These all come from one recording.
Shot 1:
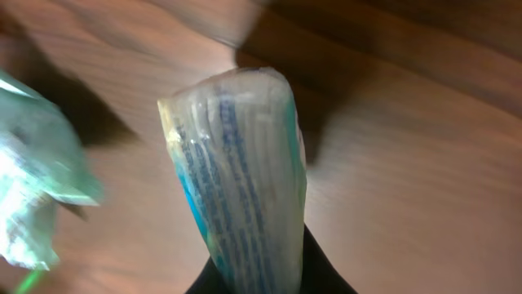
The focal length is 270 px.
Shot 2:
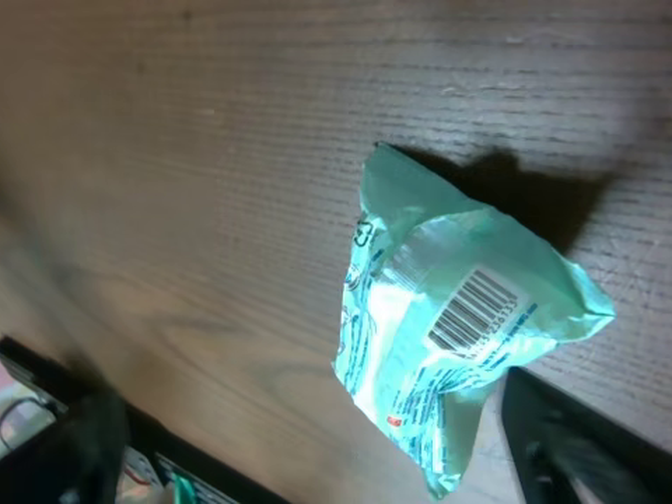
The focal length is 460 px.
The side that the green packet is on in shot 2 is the right.
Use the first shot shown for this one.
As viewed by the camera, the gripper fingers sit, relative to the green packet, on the right.
